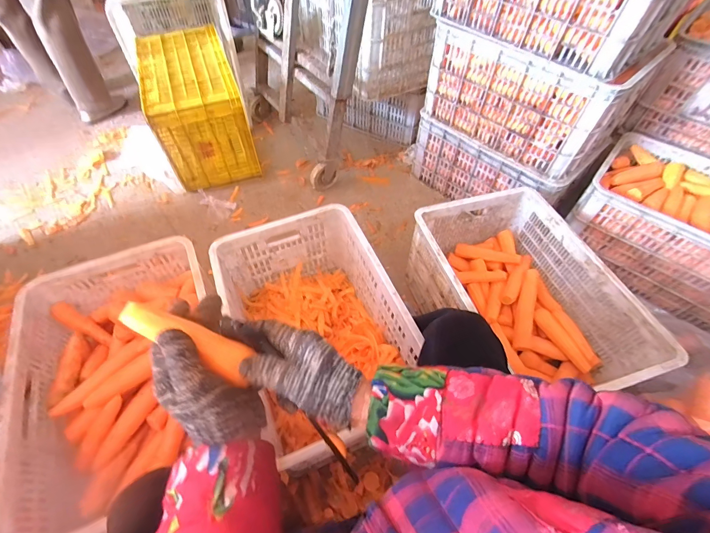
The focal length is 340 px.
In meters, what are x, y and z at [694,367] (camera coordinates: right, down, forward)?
(0.771, 0.230, 0.787)

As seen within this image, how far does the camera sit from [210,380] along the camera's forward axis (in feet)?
0.927

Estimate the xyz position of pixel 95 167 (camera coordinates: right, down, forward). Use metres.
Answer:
(-1.068, -0.405, 1.369)

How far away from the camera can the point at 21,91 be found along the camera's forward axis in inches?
67.22

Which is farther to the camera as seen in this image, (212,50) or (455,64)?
(212,50)

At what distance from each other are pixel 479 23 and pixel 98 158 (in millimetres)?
1509

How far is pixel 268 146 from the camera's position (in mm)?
1480

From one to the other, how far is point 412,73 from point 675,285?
3.318ft

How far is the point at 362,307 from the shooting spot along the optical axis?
98.6 cm

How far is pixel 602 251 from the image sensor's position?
3.290 feet

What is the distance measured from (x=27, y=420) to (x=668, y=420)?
2.950 feet

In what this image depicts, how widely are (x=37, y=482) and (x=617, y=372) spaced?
1.167m

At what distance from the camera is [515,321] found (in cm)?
89.5

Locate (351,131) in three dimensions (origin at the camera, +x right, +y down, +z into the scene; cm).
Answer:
(-2.0, -61.6, 154.3)

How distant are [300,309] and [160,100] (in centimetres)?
78.9

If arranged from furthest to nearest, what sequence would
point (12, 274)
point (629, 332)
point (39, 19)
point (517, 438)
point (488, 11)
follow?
point (39, 19), point (12, 274), point (488, 11), point (629, 332), point (517, 438)

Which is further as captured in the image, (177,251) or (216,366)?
(177,251)

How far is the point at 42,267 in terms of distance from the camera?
43.03 inches

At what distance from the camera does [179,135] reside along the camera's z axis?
1.085 meters

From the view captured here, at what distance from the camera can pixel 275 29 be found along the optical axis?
1.170 m

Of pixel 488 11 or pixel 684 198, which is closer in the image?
pixel 488 11

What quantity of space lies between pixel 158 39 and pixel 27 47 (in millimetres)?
712

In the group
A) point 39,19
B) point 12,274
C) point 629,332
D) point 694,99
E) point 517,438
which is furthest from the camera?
point 39,19
